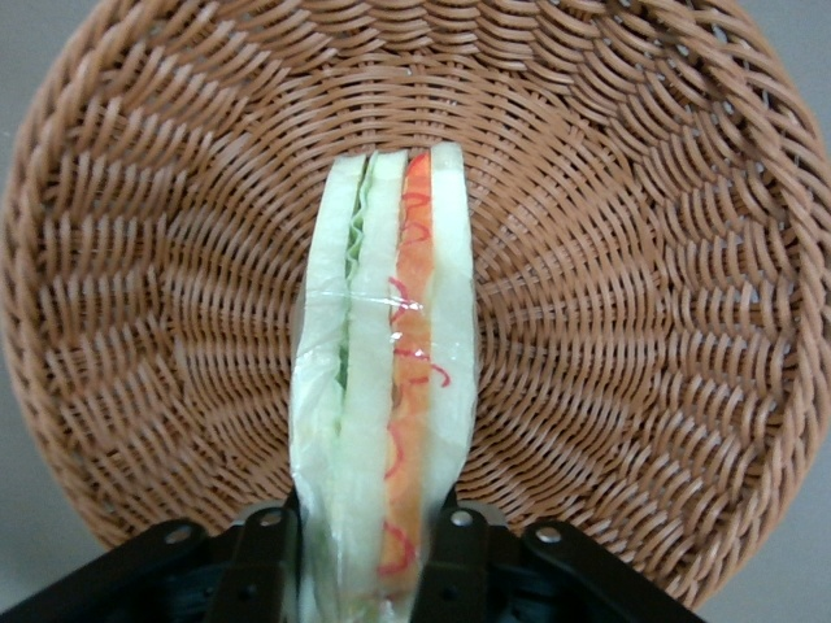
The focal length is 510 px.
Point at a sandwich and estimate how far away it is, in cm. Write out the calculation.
Location: (383, 388)
Edges: (291, 382), (477, 382)
Size in the image = 477 − 291 = 186 px
True size ≈ 4.9 cm
Depth = focal length × true size ÷ size in the image = 510 × 4.9 ÷ 186 = 13.4 cm
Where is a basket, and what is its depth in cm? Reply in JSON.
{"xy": [623, 325], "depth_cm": 20.6}
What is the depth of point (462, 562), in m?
0.096
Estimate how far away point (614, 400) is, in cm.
21.4
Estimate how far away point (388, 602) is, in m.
0.116
